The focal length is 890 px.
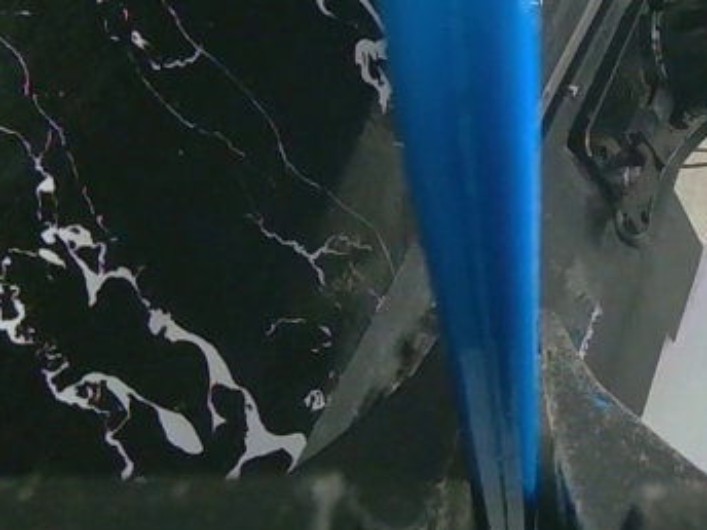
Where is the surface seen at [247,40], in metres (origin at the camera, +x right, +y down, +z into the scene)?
(-0.028, -0.062, 0.253)

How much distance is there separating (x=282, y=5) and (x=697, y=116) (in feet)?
0.752

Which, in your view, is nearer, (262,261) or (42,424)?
(42,424)

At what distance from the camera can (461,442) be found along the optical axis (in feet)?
0.278

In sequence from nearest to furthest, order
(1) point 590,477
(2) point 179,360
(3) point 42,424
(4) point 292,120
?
(1) point 590,477, (3) point 42,424, (2) point 179,360, (4) point 292,120

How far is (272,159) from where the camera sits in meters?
0.255

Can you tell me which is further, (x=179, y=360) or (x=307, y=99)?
(x=307, y=99)

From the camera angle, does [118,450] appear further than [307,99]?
No

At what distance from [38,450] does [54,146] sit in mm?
66

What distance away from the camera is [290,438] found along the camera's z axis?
0.819 feet

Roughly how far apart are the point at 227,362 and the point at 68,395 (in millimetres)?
41

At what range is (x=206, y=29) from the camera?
0.244 meters

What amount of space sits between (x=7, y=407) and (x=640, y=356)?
26.9 centimetres

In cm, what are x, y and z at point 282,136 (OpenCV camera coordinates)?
(-1.9, -3.6, 25.8)

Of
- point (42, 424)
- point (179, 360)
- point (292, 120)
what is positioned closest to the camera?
point (42, 424)

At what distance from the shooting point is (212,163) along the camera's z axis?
0.241m

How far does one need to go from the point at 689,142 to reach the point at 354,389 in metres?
0.233

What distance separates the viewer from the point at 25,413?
0.667ft

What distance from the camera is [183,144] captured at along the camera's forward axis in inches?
9.29

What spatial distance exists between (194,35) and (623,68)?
221 mm

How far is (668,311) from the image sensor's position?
0.406m

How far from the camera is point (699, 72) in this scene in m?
0.383

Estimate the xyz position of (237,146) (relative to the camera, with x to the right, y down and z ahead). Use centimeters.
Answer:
(-3.0, -3.2, 24.7)
